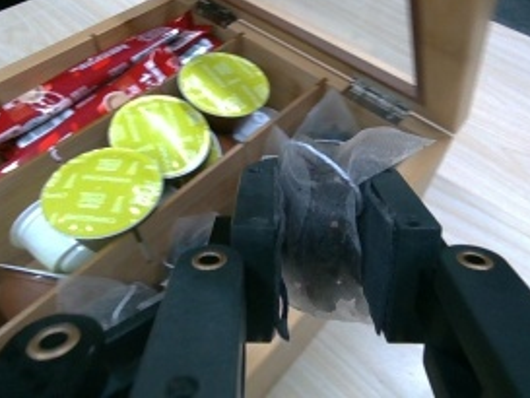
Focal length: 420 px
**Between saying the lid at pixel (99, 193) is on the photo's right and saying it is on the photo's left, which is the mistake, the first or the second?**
The first

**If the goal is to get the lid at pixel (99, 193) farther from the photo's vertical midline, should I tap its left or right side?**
Right

